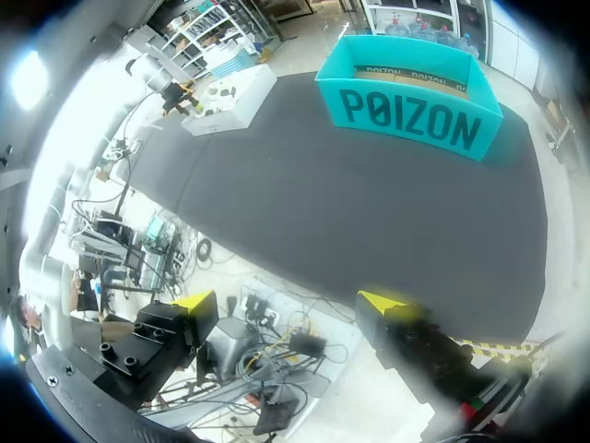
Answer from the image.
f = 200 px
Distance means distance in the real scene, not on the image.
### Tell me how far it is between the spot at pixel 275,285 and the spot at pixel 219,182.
About 78.7 cm apart.

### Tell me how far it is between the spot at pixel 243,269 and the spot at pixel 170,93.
About 119.9 cm apart.

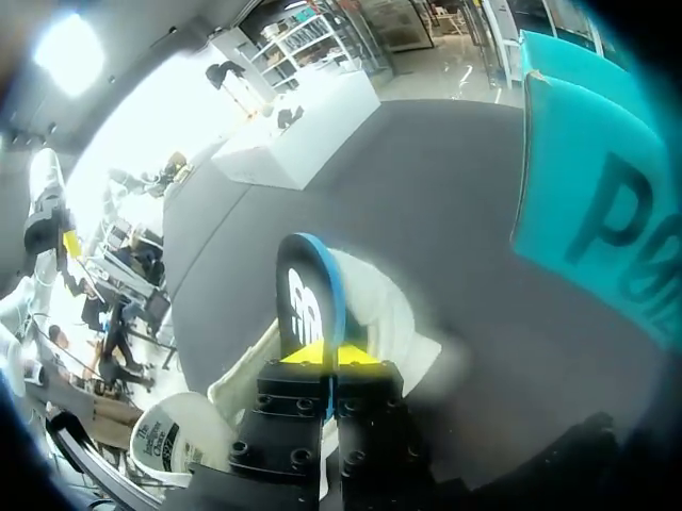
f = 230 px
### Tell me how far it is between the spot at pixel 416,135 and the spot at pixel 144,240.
About 444.8 cm apart.

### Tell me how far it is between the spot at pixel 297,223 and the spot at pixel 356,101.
About 28.2 cm apart.

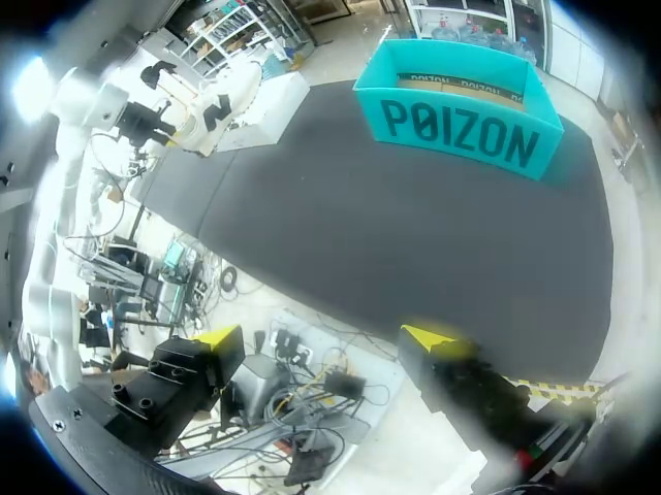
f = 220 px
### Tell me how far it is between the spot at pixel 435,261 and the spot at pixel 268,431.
About 103.5 cm apart.

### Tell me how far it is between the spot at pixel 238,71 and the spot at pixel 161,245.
About 292.5 cm apart.

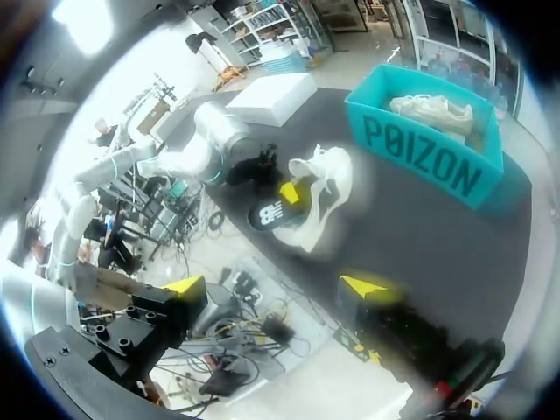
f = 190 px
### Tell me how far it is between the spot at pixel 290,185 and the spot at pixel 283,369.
About 105.8 cm apart.

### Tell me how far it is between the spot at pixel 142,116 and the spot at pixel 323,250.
About 489.9 cm apart.

